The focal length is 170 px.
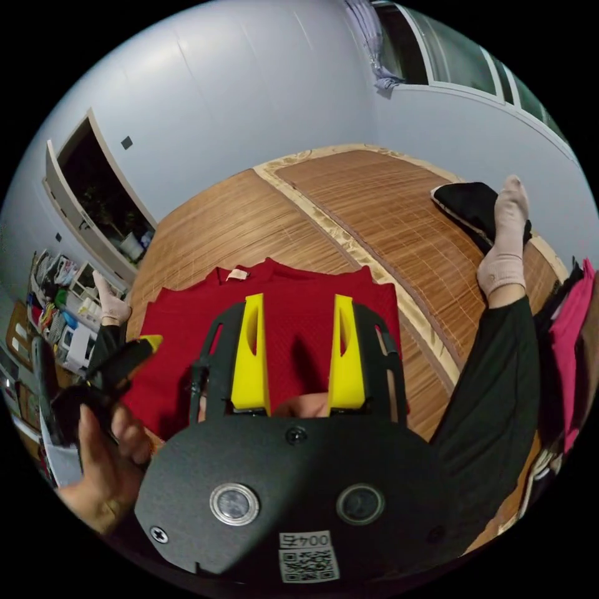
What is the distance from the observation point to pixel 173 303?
0.377 meters

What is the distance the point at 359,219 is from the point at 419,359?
1.198ft

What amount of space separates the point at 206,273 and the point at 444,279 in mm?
577

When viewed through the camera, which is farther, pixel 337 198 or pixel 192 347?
pixel 337 198

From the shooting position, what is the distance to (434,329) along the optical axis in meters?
0.235

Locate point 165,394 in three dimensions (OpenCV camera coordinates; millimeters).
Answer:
(-265, 177, 246)

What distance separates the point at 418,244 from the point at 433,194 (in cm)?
24.5

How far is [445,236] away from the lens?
0.331 metres

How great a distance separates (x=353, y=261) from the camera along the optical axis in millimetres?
344

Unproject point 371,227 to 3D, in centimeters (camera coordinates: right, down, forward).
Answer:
(17.6, -18.9, 38.9)

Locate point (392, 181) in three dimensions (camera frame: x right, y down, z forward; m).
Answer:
(0.357, -0.475, 0.523)

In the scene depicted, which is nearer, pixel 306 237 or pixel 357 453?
pixel 357 453

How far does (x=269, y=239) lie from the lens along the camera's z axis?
0.449 meters

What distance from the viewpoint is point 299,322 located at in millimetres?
281

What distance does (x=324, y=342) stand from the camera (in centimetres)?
25.5

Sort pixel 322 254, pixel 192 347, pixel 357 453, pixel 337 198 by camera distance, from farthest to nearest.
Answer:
pixel 337 198 > pixel 322 254 > pixel 192 347 > pixel 357 453

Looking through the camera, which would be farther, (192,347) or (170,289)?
(170,289)

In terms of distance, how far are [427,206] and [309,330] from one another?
53.0cm

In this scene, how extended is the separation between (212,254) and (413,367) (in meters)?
0.569

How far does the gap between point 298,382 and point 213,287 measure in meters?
0.300

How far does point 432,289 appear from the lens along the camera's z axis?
26.8cm

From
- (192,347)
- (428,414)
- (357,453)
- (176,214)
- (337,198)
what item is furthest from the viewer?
(176,214)

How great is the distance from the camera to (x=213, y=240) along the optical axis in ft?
1.744
